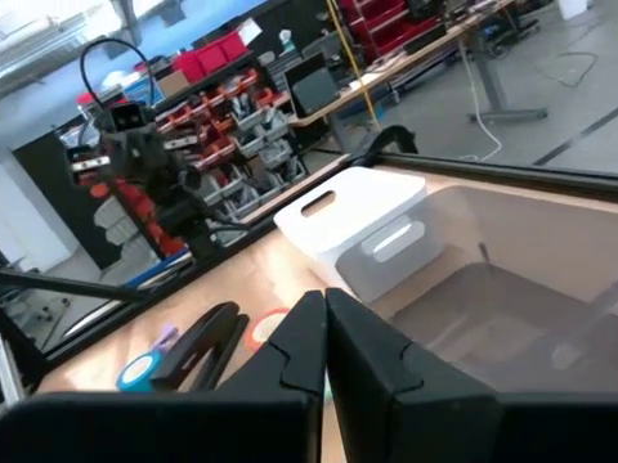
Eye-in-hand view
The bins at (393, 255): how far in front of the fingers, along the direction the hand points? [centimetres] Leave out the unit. 26.4
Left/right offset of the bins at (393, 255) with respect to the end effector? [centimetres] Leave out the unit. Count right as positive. 9.5
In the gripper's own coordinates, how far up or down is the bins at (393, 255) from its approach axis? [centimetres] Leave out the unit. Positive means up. -10.1
